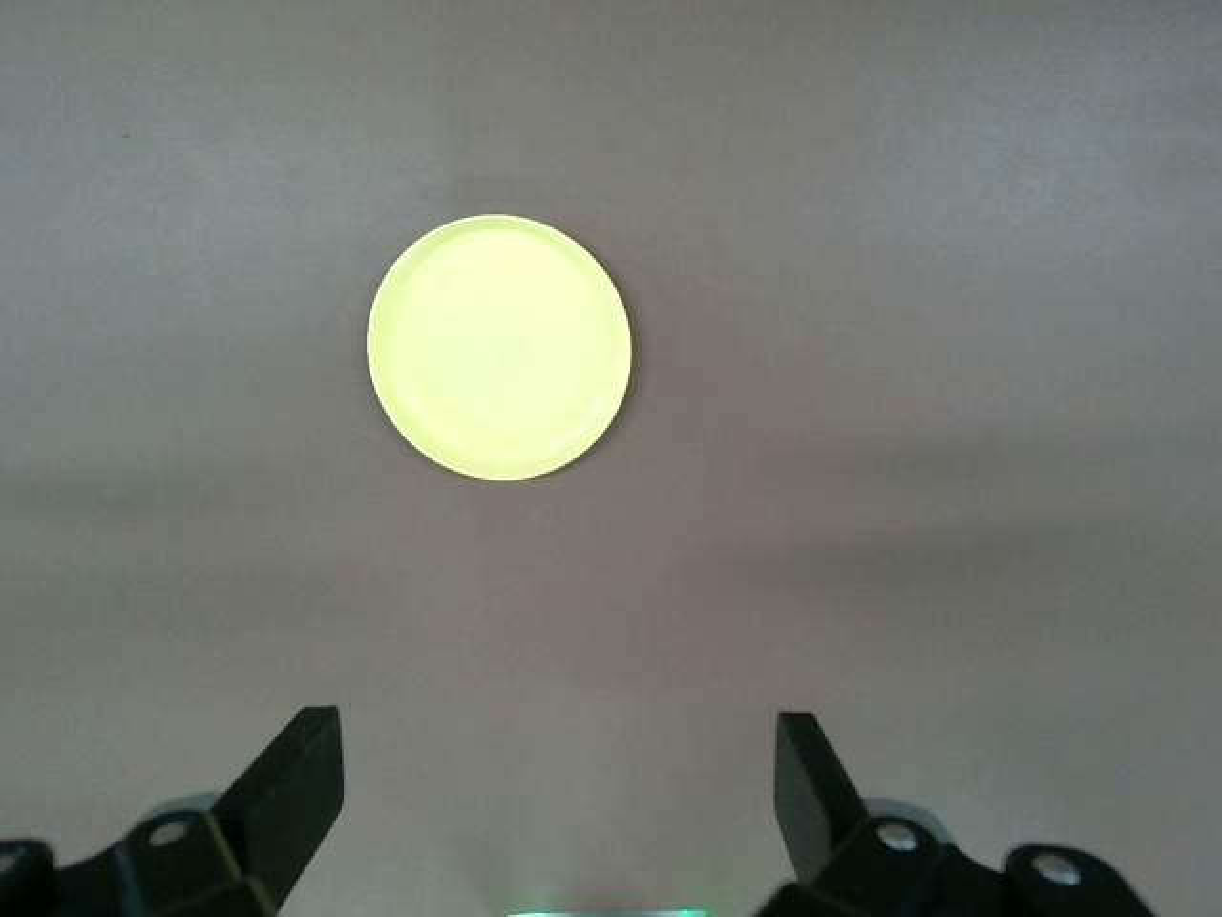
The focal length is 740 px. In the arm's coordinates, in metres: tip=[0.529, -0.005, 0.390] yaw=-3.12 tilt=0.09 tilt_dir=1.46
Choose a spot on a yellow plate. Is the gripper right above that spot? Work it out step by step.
Yellow plate: pixel (499, 344)
Going straight down, the gripper lands at: (601, 437)
Gap right in the picture ~ -0.073 m
Gap up in the picture ~ 0.067 m
Picture right, in the arm's axes = (cos(yaw), sin(yaw)) = (cos(-3.12), sin(-3.12)) = (-1.000, -0.022)
Picture up, in the arm's axes = (-sin(yaw), cos(yaw)) = (0.022, -1.000)
Move = gap right * picture right + gap up * picture up = -0.073 * (-1.000, -0.022) + 0.067 * (0.022, -1.000) = (0.074, -0.065) m
Goal = tip + move = (0.529, -0.005) + (0.074, -0.065) = (0.603, -0.070) m
Distance to move = sqrt(0.074**2 + (-0.065)**2) = 0.098 m
Lined up (within 0.02 m)? 0.098 >= 0.02, so no
